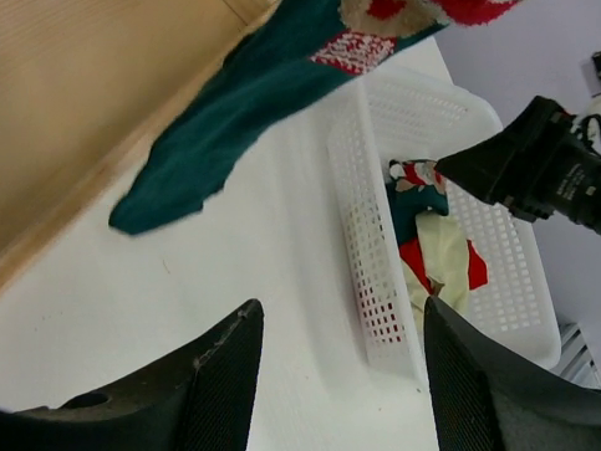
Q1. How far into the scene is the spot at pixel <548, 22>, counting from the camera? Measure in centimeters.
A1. Somewhere near 73.8cm.

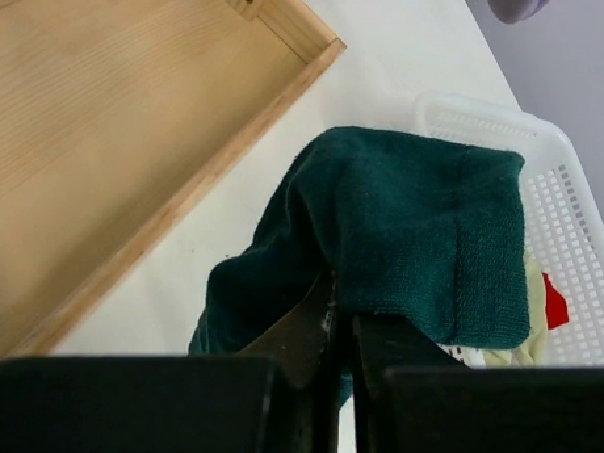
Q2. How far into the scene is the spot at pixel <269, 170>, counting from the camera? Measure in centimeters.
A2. Somewhere near 50.6cm.

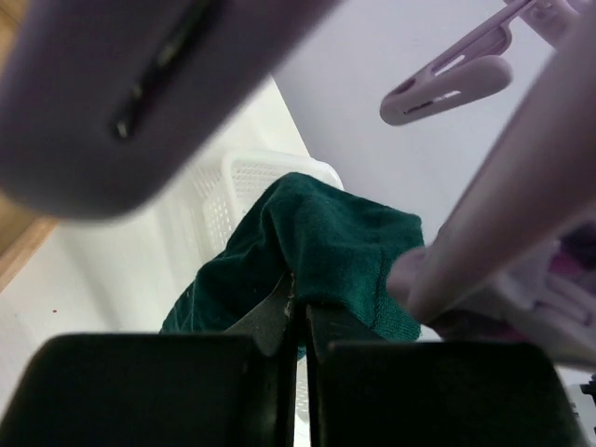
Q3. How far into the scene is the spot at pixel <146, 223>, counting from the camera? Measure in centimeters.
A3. Somewhere near 44.4cm.

